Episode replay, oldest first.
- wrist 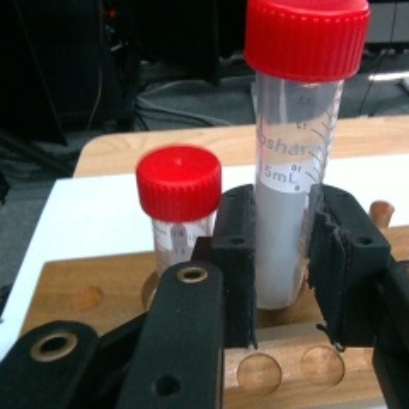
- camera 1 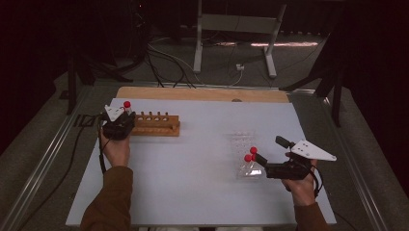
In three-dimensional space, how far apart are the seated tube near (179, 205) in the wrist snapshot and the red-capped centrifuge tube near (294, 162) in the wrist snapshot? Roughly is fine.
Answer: 1 in
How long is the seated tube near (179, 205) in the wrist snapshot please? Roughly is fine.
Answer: 1 in
